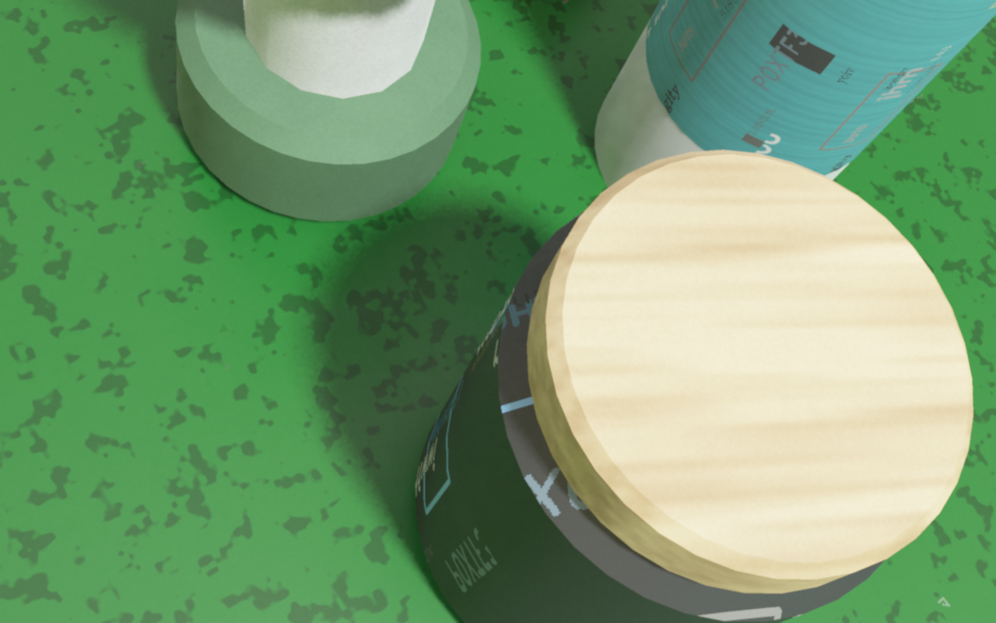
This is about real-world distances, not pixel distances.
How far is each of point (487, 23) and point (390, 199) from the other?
69mm

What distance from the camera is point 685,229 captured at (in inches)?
7.31

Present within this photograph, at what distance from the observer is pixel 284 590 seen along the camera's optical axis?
252 mm

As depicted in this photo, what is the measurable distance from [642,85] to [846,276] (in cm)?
10.7

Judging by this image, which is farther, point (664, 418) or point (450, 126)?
point (450, 126)

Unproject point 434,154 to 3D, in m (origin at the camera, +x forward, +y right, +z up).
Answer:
(0.279, -0.015, 0.037)

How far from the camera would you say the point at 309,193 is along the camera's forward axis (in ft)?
0.891

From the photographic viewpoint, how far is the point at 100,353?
0.862 ft

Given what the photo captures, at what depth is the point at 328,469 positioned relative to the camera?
26.4 centimetres

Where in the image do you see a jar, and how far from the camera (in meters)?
(698, 408), 0.174 meters

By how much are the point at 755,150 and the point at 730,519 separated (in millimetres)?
120

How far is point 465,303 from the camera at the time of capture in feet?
0.946

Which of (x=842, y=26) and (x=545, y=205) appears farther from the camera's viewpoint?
(x=545, y=205)

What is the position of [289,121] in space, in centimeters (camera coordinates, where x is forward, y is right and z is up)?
(25.7, -4.5, 4.1)

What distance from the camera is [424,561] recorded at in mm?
261

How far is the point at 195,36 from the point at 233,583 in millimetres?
118

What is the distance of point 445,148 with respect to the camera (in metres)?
0.284

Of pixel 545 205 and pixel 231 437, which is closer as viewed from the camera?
pixel 231 437
